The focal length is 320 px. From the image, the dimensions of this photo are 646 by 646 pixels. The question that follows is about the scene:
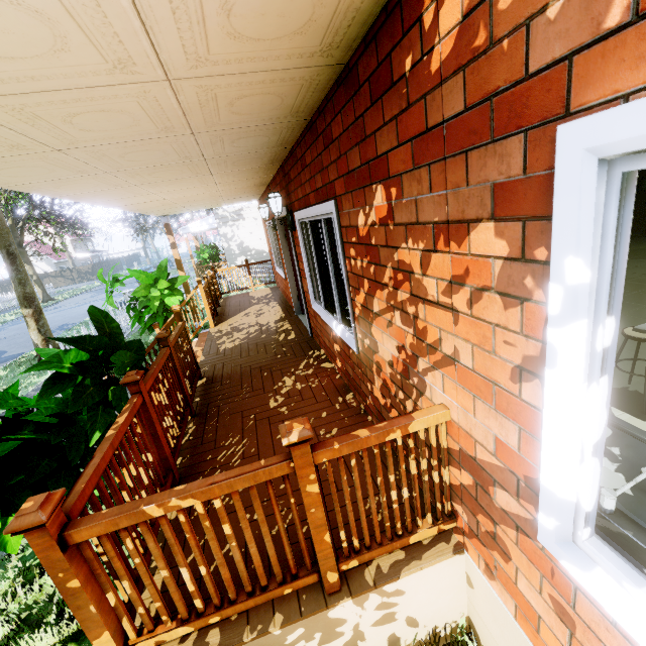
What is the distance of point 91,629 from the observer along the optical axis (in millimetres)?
1485

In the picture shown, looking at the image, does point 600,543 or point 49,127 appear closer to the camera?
point 600,543

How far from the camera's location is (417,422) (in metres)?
1.66

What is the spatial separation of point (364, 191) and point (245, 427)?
266cm

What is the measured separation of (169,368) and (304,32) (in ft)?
10.3

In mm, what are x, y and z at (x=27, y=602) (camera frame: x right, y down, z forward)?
(-2646, 2501, 2895)

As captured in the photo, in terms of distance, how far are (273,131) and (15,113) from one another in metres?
1.84

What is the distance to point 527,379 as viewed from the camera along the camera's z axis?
1.12 m

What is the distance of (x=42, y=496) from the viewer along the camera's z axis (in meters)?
1.35

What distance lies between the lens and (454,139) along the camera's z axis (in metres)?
1.19

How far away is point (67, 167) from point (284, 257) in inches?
166

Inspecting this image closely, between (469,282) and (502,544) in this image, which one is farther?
(502,544)

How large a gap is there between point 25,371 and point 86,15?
102 inches

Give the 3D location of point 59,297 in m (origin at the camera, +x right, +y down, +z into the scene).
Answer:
(-24.76, -2.41, 30.30)

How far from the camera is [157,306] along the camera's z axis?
24.8 feet

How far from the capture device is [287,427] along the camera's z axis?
4.94ft

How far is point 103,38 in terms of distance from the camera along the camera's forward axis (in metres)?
1.29

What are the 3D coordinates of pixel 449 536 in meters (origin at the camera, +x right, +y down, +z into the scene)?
(0.79, 1.32, 2.00)

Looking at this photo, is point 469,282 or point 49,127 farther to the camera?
point 49,127

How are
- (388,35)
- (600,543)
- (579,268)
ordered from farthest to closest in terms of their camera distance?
(388,35) > (600,543) > (579,268)

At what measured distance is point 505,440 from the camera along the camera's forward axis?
1.32 m

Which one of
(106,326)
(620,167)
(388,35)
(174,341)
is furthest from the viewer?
(174,341)

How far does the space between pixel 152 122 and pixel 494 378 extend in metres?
2.65
